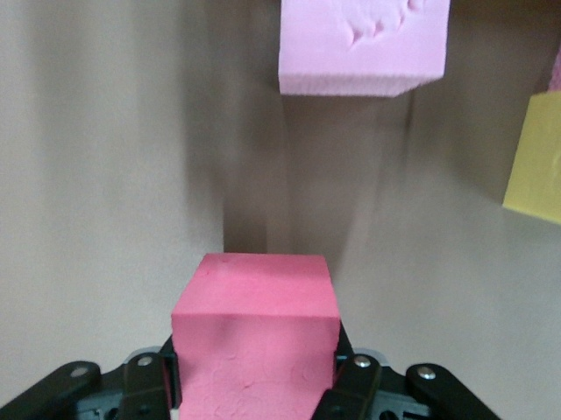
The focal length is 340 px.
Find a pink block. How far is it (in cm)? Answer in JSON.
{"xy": [256, 317], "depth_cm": 11.5}
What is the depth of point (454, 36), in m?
0.171
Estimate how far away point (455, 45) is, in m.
0.172
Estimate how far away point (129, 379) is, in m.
0.102
